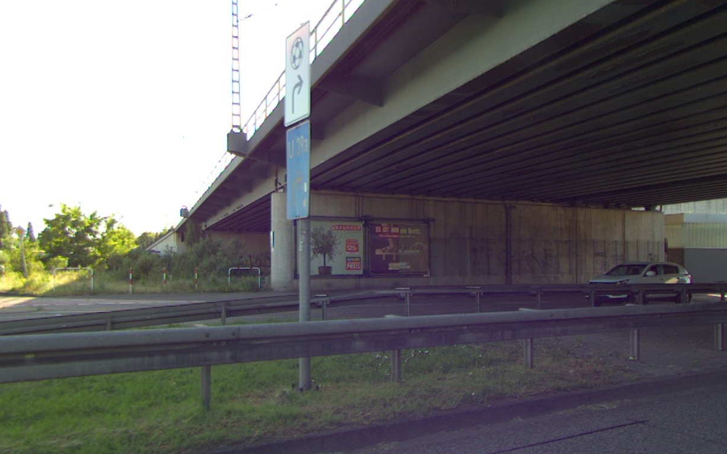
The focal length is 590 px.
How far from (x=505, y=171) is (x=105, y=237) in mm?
37746

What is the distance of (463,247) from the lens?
32.6 meters

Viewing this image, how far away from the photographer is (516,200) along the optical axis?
3460 cm

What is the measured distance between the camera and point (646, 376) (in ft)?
22.3

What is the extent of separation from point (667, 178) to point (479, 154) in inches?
589

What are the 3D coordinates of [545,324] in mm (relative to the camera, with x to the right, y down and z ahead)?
(2070, 1072, 6768)

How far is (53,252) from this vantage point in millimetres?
49358

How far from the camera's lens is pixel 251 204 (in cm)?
4227

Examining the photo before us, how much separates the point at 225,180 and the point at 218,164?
1065 mm

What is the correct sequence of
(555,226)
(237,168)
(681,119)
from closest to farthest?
(681,119) → (237,168) → (555,226)

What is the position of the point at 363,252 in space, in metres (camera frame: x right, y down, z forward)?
(-0.02, 1.25, 29.59)

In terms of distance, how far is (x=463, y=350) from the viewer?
802cm

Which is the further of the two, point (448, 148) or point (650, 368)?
point (448, 148)

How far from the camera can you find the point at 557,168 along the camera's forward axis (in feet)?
83.4

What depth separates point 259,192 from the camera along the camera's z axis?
33.9m

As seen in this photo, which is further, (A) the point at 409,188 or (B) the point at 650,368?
(A) the point at 409,188

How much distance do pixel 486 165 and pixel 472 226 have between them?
8.16 meters

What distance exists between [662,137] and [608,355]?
13252 mm

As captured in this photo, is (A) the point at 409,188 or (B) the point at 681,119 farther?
(A) the point at 409,188

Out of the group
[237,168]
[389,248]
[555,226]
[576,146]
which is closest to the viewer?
[576,146]

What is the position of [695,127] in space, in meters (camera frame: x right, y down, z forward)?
(9.35, -2.67, 17.20)

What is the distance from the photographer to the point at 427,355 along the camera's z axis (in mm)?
7662

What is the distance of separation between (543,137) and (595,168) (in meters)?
7.90
